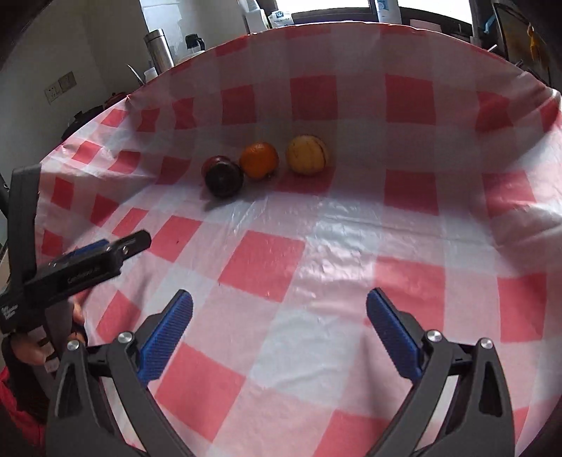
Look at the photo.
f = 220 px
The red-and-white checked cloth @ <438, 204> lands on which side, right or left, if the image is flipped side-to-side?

Left

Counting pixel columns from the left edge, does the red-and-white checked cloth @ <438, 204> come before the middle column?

No

